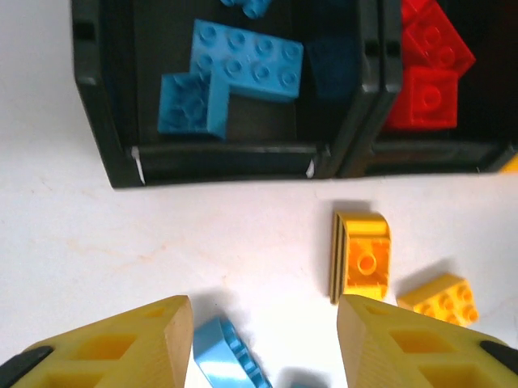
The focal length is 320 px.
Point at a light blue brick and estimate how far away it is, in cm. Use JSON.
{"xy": [193, 108], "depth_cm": 17.1}
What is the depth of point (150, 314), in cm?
7.9
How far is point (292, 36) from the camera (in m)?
0.20
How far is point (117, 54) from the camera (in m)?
0.14
